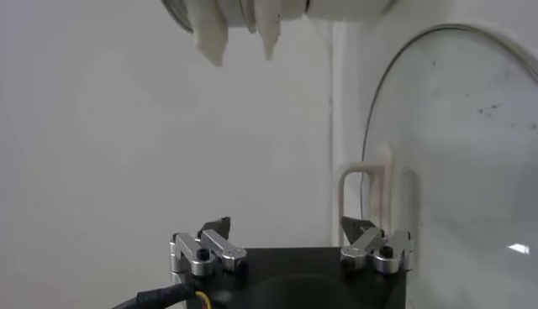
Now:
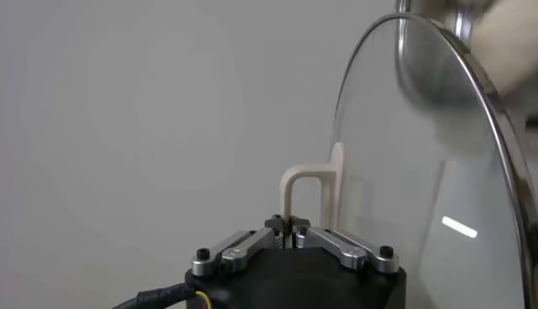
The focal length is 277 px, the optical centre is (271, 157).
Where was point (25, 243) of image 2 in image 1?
out of view
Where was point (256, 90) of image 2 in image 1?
[154, 90]
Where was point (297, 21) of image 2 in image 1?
[180, 28]
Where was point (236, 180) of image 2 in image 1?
[146, 177]
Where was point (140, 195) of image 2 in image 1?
[57, 203]
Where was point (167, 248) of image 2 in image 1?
[86, 255]
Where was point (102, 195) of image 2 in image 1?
[20, 208]
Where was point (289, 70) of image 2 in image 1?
[180, 70]
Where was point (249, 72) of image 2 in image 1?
[145, 75]
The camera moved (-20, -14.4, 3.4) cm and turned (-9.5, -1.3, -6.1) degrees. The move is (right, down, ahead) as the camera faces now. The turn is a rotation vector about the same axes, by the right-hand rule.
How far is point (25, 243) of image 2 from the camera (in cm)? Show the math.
In image 1: out of view, so can't triangulate
Depth ≈ 70.8 cm
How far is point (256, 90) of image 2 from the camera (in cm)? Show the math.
In image 1: (154, 90)
Lens distortion: small
With the camera's turn undone = (154, 90) rotated by (9.5, 1.3, 6.1) degrees = (165, 27)
Shift in x = 165 - 256 = -91 px
Pixels from centre = 165 - 271 = -106 px
Depth = (focal length × move right - pixels from centre × move ahead) / shift = (277 × (-20) - (-106) × 3.4) / (-91) = (-5540 - (-360.4)) / (-91) = -5179.6 / (-91) = 56.9 cm
